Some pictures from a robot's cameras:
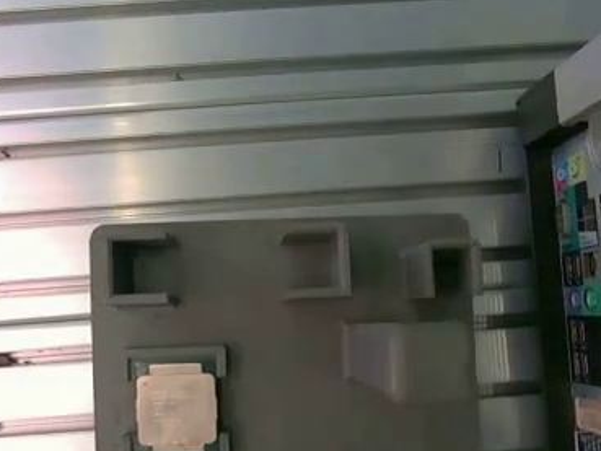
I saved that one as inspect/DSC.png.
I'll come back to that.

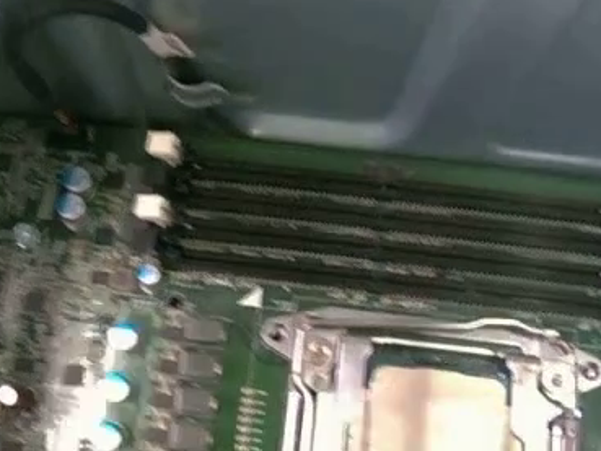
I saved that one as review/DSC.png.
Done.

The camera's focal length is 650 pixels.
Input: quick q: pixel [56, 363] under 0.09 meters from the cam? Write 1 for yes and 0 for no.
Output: 0
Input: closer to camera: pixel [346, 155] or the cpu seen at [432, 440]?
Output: cpu seen at [432, 440]
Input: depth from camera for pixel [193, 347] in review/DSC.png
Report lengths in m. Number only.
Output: 0.190
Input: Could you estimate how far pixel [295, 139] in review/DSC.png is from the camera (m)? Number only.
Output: 0.218
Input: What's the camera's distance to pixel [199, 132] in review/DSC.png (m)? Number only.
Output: 0.215
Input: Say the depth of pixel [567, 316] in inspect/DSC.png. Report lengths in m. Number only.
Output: 0.369
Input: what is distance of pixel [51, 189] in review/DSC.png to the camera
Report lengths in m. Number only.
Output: 0.205
